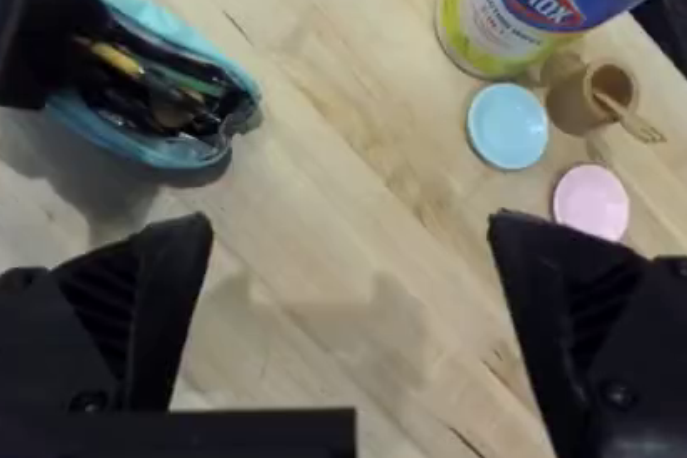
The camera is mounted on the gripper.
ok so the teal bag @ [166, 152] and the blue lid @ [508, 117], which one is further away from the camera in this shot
Seen from the camera, of the teal bag @ [166, 152] and the blue lid @ [508, 117] the further one is the blue lid.

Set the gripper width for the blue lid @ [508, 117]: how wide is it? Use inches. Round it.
The estimated width of the blue lid @ [508, 117] is 3in.

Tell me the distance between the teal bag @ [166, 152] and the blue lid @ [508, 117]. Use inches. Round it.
Taking depth into account, the teal bag @ [166, 152] and the blue lid @ [508, 117] are 12in apart.

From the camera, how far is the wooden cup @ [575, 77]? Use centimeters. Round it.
In camera coordinates, the wooden cup @ [575, 77] has a depth of 54cm.

